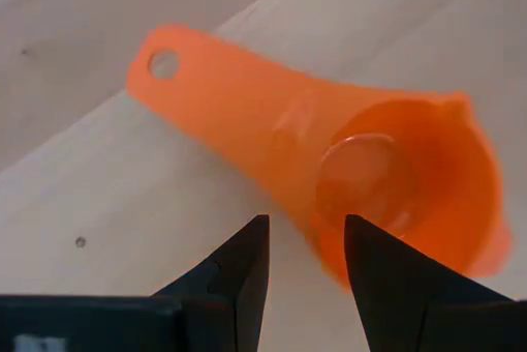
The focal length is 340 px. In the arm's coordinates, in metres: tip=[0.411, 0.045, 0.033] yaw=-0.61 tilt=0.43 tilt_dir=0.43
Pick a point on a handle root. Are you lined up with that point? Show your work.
Handle root: pixel (297, 186)
Going straight down, the gripper lands at: (305, 228)
Error right in the picture ≈ -0.005 m
Error up in the picture ≈ 0.014 m
Picture right, in the arm's axes = (cos(yaw), sin(yaw)) = (cos(-0.61), sin(-0.61)) = (0.820, -0.573)
Picture up, in the arm's axes = (-sin(yaw), cos(yaw)) = (0.573, 0.820)
Move = error right * picture right + error up * picture up = -0.005 * (0.820, -0.573) + 0.014 * (0.573, 0.820) = (0.004, 0.014) m
Goal = tip + move = (0.411, 0.045) + (0.004, 0.014) = (0.415, 0.059) m
Distance to move = sqrt(0.004^2 + 0.014^2) = 0.015 m
Lined up (within 0.02 m)? 0.015 < 0.02, so yes
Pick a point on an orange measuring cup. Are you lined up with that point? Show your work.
Orange measuring cup: pixel (385, 176)
Going straight down, the gripper lands at: (305, 228)
Error right in the picture ≈ 0.039 m
Error up in the picture ≈ 0.018 m
Picture right, in the arm's axes = (cos(yaw), sin(yaw)) = (cos(-0.61), sin(-0.61)) = (0.820, -0.573)
Picture up, in the arm's axes = (-sin(yaw), cos(yaw)) = (0.573, 0.820)
Move = error right * picture right + error up * picture up = 0.039 * (0.820, -0.573) + 0.018 * (0.573, 0.820) = (0.042, -0.008) m
Goal = tip + move = (0.411, 0.045) + (0.042, -0.008) = (0.453, 0.037) m
Distance to move = sqrt(0.042^2 + (-0.008)^2) = 0.043 m
Lined up (within 0.02 m)? 0.043 >= 0.02, so no
